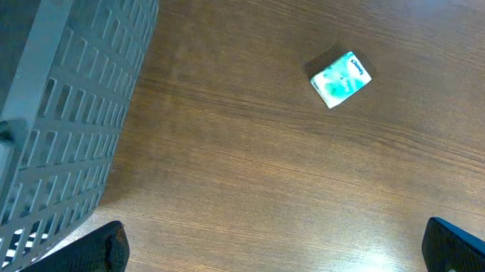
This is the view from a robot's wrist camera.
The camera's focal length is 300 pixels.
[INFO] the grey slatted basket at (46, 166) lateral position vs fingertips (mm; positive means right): -182
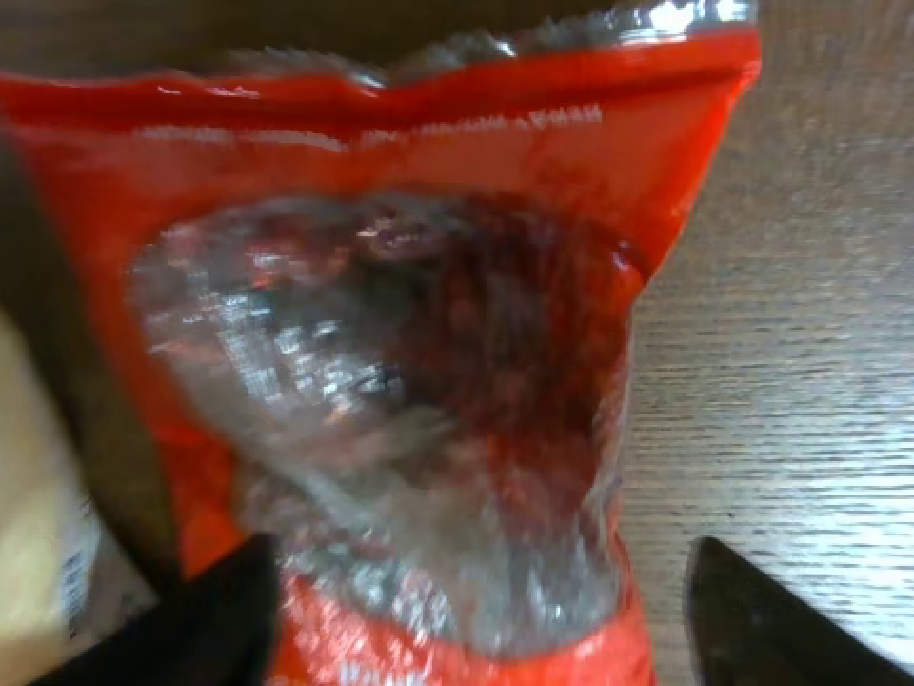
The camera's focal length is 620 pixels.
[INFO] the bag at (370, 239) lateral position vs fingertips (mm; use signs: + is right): -16
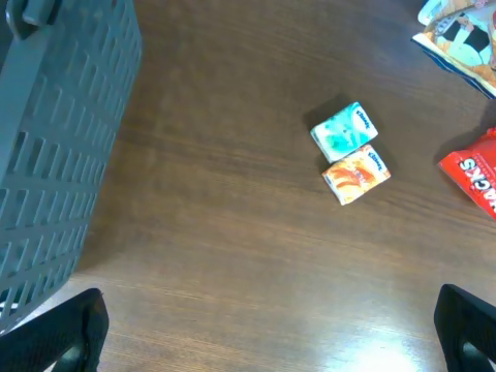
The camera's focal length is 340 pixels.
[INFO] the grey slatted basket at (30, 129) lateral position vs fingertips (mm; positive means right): -159
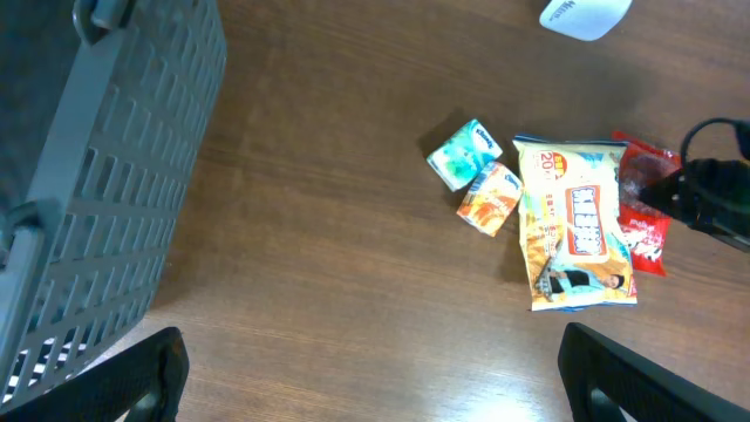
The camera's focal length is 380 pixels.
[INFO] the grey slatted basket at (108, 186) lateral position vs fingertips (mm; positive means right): -160
